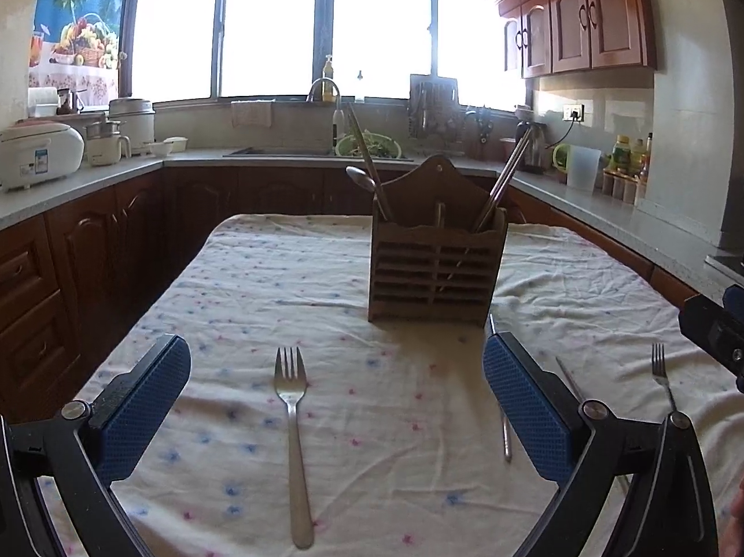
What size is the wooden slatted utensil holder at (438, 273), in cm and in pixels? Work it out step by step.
True size ~ 18.8 cm
Edges: (435, 320), (443, 156)
Size in pixels = sqrt((443 - 435)**2 + (320 - 156)**2) = 164 px
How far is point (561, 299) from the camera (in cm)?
42.8
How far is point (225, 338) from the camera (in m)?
0.35
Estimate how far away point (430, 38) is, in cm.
185.2
